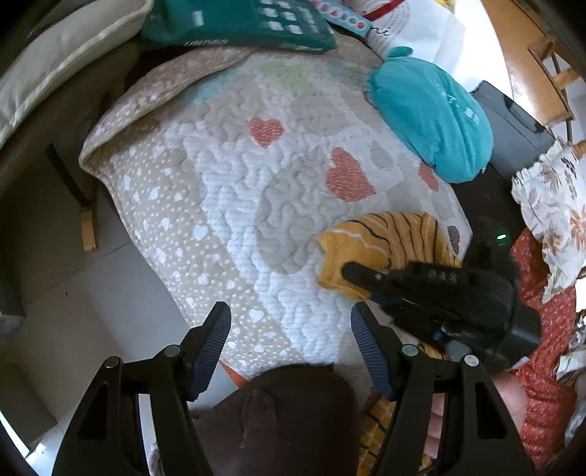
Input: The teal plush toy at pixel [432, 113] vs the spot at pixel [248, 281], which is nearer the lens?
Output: the spot at pixel [248, 281]
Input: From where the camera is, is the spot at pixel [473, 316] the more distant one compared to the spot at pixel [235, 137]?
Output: no
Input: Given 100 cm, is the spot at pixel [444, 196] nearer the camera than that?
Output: yes
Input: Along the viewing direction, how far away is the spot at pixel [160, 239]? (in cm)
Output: around 19.3 cm
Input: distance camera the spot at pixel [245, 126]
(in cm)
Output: around 21.6 cm
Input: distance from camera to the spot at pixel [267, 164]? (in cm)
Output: around 21.9 cm
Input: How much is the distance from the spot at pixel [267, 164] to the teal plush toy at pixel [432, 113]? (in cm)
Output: around 39.5 cm
